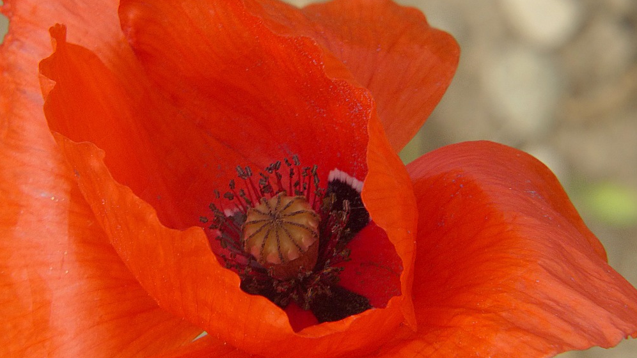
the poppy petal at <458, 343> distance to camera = 11.4 centimetres
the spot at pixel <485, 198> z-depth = 12.3 centimetres
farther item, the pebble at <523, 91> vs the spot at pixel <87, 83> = the pebble at <523, 91>
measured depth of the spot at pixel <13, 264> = 13.1 centimetres
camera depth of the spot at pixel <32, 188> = 13.3 centimetres
